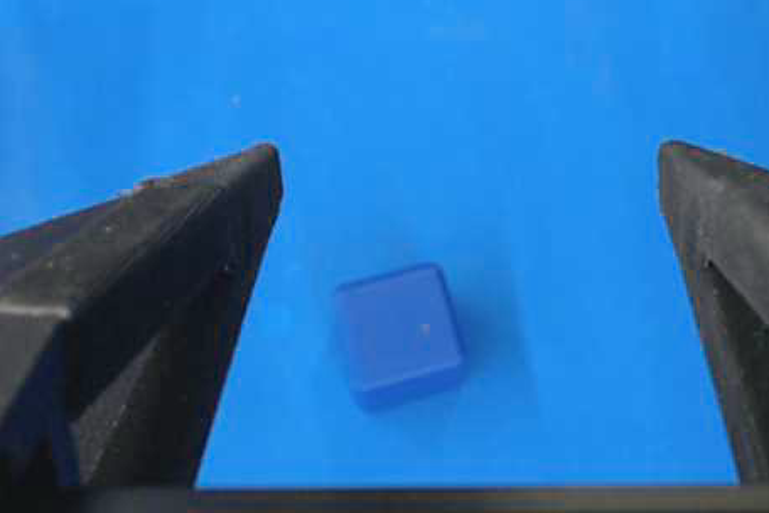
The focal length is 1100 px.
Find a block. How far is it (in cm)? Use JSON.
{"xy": [397, 336], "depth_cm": 37.7}
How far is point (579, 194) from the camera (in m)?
0.45
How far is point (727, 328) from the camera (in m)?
0.13
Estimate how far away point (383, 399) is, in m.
0.39
